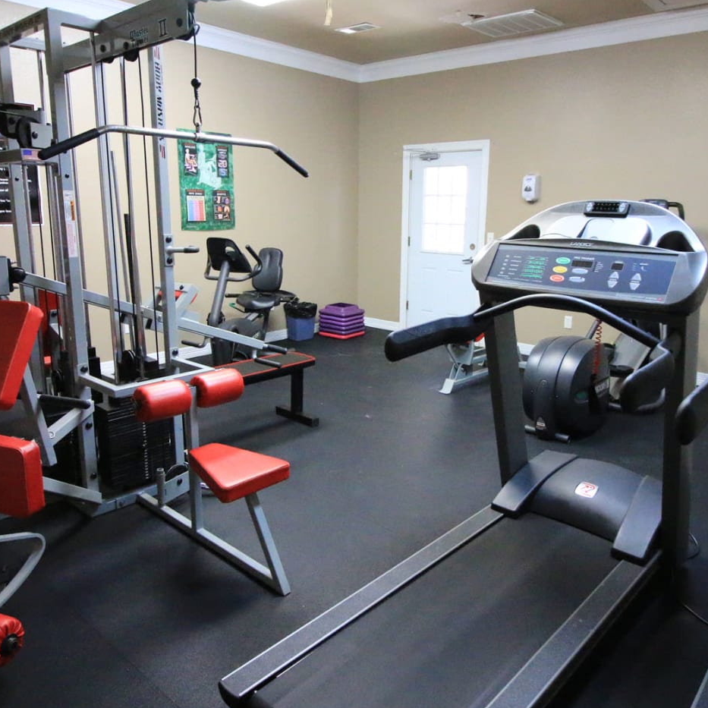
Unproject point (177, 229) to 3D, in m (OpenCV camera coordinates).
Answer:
(-1.49, -1.05, 5.21)

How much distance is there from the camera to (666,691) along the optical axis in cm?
162

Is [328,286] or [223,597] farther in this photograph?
[328,286]

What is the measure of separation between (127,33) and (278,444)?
7.31 feet

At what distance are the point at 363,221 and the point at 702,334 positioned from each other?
3635mm

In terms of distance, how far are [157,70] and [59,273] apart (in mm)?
1273

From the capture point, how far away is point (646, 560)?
2014mm

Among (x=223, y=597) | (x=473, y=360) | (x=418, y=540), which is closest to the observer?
(x=223, y=597)

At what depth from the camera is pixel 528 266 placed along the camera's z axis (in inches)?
80.3

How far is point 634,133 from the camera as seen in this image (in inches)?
193

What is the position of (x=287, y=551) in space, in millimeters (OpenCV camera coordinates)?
(-273, 815, 2539)

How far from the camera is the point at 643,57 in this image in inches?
187

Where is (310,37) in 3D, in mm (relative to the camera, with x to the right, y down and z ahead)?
(-381, -2785, 5418)

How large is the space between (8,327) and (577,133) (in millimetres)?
4698

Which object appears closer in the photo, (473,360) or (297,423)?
(297,423)

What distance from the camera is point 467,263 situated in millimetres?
6013

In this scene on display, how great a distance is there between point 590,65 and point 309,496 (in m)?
4.25

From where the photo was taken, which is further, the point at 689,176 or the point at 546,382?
the point at 689,176

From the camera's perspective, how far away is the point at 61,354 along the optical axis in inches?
121

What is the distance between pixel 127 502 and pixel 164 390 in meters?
0.87

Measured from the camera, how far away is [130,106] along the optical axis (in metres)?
4.77

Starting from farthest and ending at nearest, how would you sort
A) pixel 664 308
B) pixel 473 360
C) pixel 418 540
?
pixel 473 360
pixel 418 540
pixel 664 308

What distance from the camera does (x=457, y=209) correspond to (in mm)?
6115
